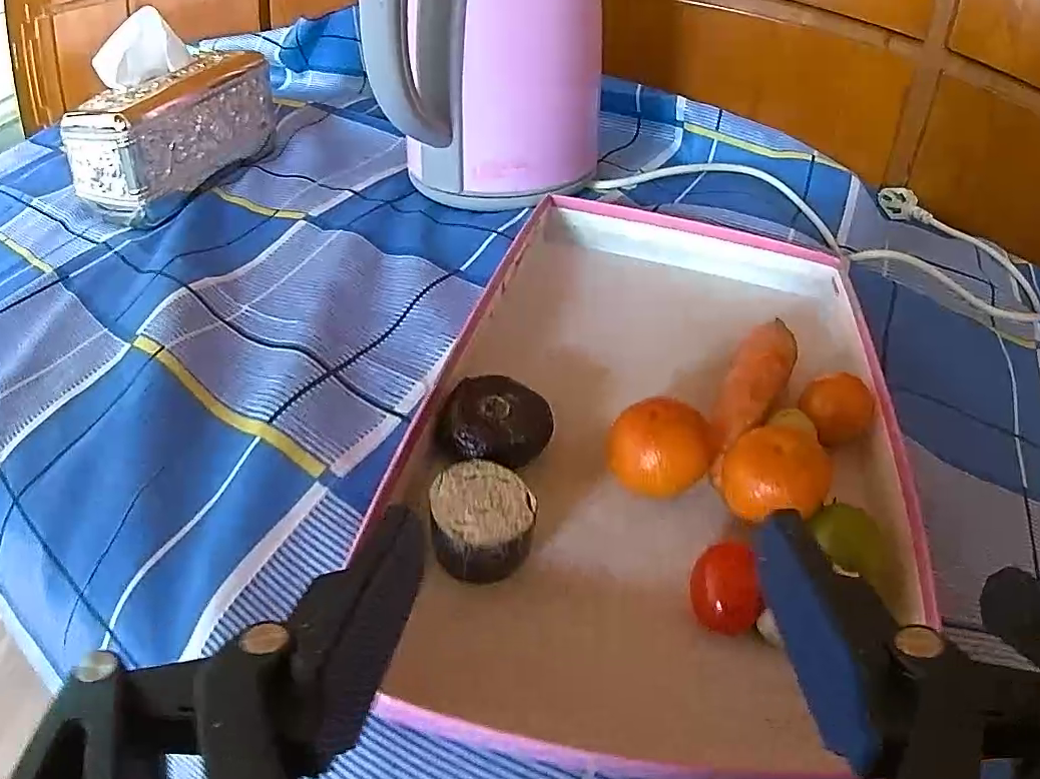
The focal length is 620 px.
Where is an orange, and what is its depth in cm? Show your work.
Position in the image: (657, 443)
Endpoints: (606, 447), (711, 447)
Apparent span = 711 - 606 = 105 px
True span ≈ 3.8 cm
Distance = focal length × true span / apparent span = 620 × 3.8 / 105 = 22.4 cm
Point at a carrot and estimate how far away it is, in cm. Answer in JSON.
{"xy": [763, 361], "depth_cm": 26.7}
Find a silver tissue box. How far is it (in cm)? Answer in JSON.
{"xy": [145, 144], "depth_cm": 34.3}
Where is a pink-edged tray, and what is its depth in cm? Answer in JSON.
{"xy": [580, 660], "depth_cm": 17.8}
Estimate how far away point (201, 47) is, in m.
0.65
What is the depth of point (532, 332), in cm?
30.1
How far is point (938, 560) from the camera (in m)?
0.23
